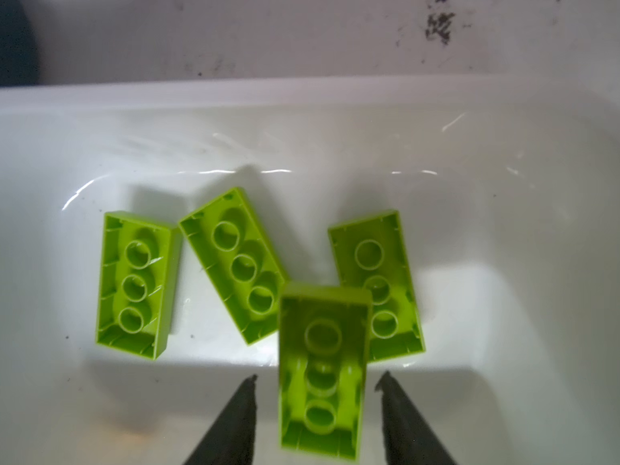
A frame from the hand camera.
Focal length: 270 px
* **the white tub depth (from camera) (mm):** 133
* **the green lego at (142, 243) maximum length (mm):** 65
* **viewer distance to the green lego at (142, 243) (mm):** 124
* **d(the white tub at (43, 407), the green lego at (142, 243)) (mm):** 95
